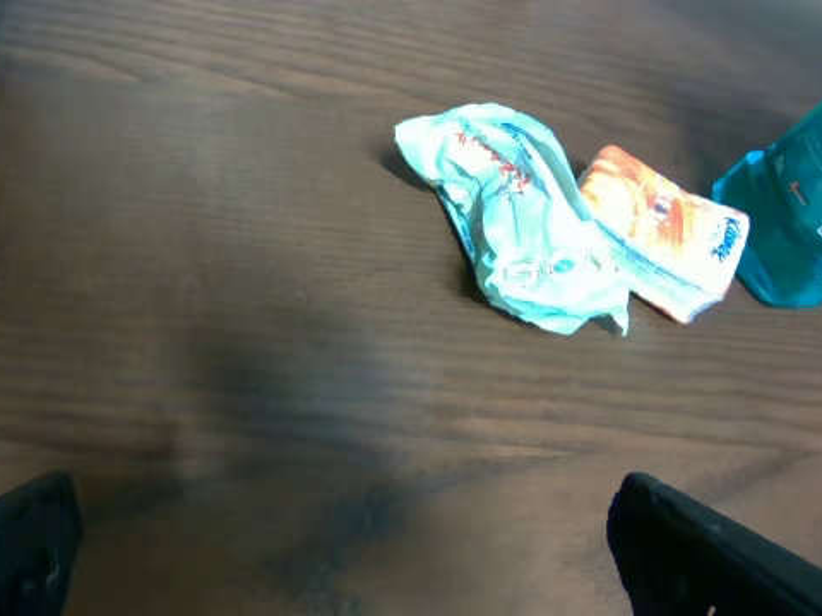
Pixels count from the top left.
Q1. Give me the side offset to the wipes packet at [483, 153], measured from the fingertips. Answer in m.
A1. Right by 0.061 m.

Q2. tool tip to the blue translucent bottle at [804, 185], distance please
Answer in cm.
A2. 26.5 cm.

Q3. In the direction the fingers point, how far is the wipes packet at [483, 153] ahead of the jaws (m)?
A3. 0.163 m.

